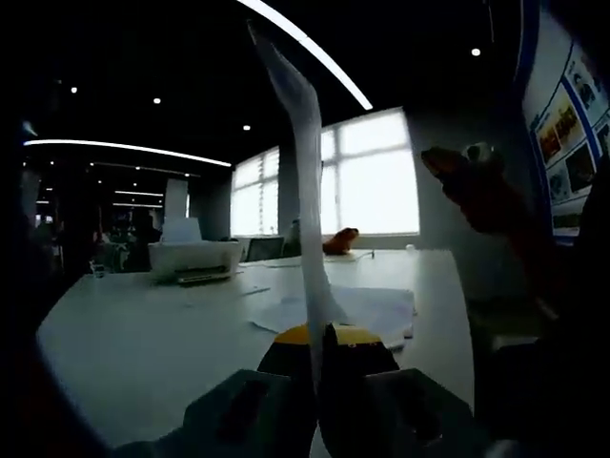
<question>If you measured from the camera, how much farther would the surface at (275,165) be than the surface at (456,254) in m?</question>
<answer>From the camera, the surface at (275,165) is more distant than the surface at (456,254) by 1.70m.</answer>
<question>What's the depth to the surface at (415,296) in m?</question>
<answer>The distance between the lens and the surface at (415,296) is 0.49m.</answer>
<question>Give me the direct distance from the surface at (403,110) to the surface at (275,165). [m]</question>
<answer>Straight-line distance, the surface at (403,110) to the surface at (275,165): 2.47m.</answer>
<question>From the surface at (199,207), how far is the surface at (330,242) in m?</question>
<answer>The direct distance between the surface at (199,207) and the surface at (330,242) works out to 5.54m.</answer>
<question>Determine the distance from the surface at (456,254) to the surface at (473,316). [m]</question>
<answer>From the surface at (456,254) to the surface at (473,316) it is 0.75m.</answer>
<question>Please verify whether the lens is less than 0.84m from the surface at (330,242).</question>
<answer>nope</answer>
